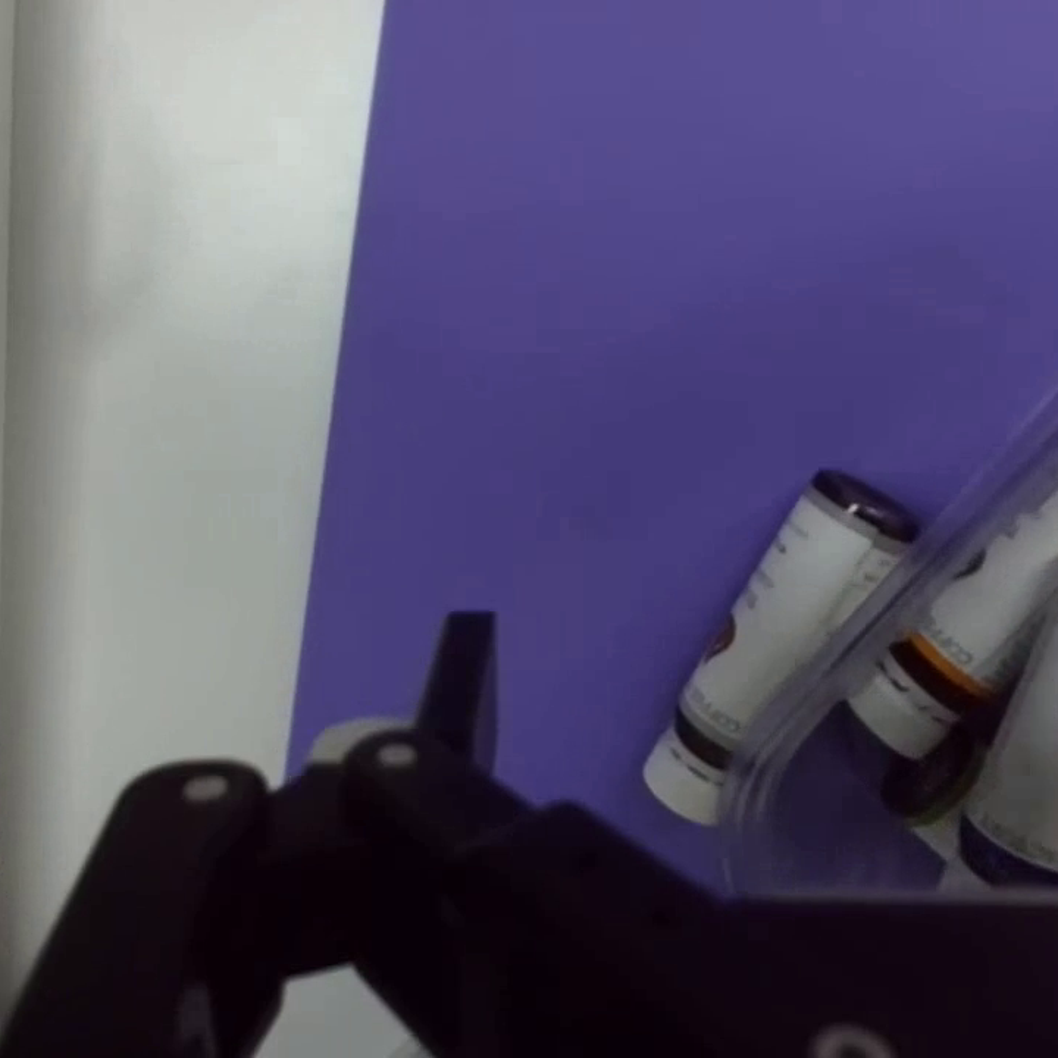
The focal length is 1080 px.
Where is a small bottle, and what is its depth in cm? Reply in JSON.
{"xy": [848, 531], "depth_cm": 20.8}
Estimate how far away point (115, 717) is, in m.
0.280
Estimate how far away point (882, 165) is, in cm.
21.5
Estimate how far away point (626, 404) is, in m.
0.235
